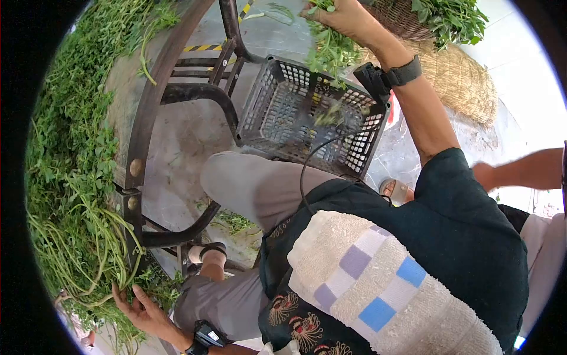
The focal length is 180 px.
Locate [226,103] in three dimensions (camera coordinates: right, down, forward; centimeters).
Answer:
(-27.4, -28.9, 59.4)

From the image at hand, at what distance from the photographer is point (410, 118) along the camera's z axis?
0.756ft

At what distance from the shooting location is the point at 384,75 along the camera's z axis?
20.5 centimetres

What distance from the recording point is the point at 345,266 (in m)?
0.145

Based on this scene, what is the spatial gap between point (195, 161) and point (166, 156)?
0.256m

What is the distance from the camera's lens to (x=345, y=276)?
141 mm

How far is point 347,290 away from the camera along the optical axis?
0.429 feet

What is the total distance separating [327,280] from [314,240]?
0.152ft

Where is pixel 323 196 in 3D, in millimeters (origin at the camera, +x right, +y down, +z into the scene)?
(43, 29, 340)

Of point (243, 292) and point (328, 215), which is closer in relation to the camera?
point (328, 215)

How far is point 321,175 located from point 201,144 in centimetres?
84.0

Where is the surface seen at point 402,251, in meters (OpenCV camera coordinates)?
(0.081, 0.056, 0.121)

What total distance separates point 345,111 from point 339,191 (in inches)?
25.12

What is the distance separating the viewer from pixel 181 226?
38.17 inches

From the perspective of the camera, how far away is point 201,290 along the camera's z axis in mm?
311

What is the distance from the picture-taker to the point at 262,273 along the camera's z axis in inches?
13.39

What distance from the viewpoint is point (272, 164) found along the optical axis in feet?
1.293

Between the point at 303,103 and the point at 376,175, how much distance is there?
0.552 meters

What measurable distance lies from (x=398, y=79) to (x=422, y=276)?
0.234 m
